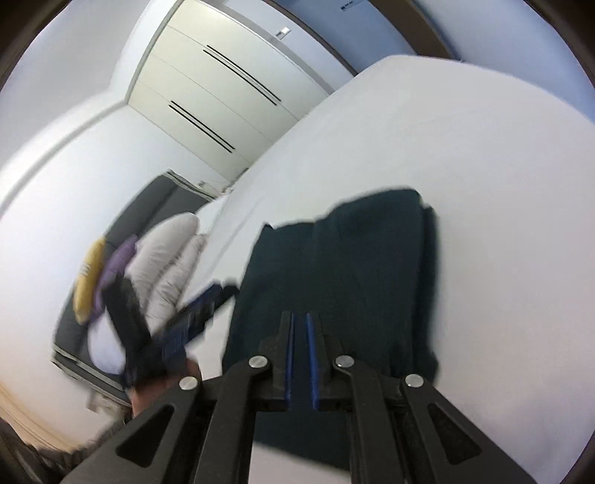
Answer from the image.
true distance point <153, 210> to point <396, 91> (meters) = 1.96
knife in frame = NO
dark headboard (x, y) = <149, 201>
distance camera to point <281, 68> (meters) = 1.61
